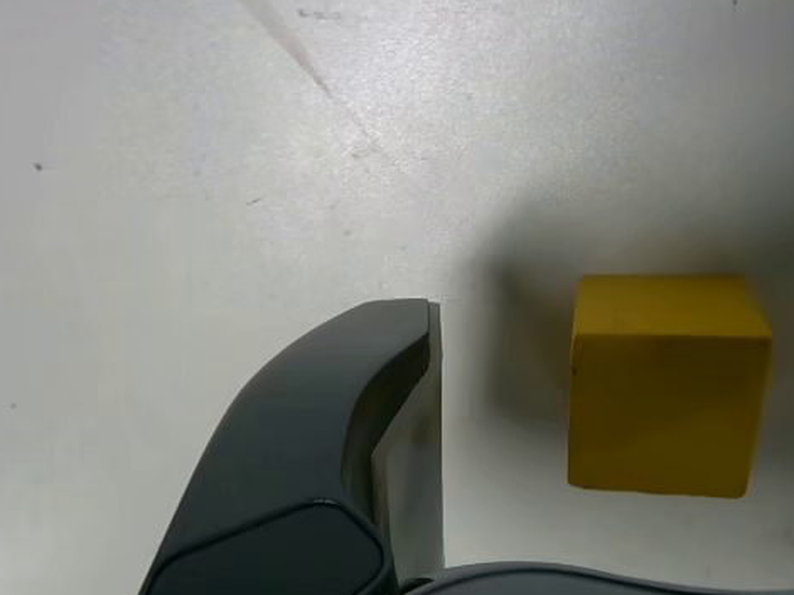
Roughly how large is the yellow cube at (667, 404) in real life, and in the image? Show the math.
True span ≈ 5.5 cm
Opposite edges: (662, 492), (675, 275)
Span in pixels = √((675 - 662)² + (492 - 275)²) = 217 px
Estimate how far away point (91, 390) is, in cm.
23.2
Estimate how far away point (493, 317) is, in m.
0.187
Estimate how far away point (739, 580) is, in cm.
21.0
